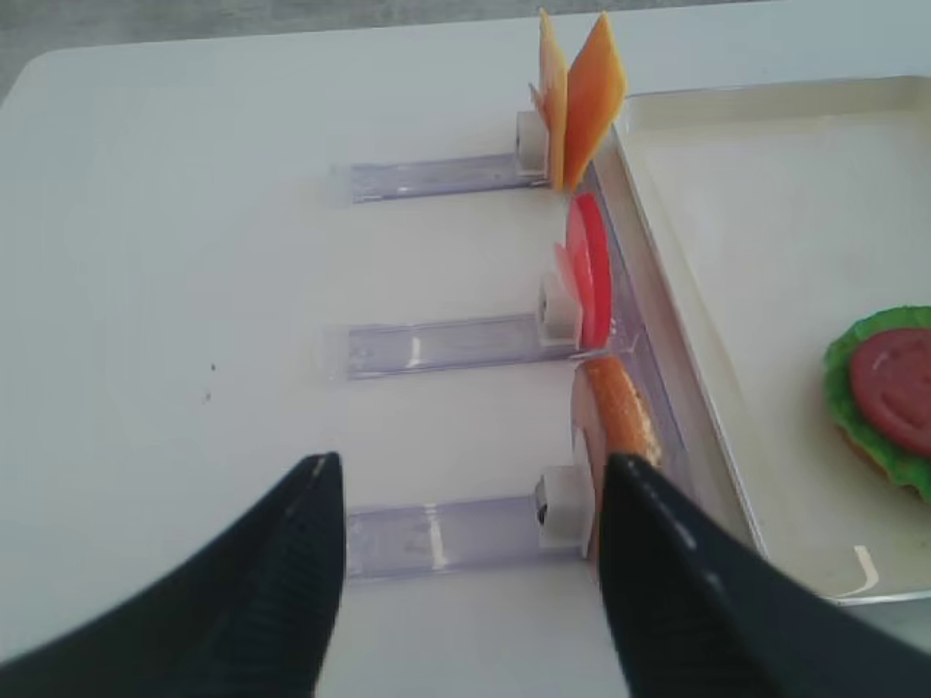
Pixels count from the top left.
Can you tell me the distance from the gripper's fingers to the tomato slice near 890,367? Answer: Approximately 12.2 in.
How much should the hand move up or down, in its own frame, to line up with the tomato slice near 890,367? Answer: 3.2 in down.
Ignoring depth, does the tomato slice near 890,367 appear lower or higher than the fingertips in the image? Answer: Higher.
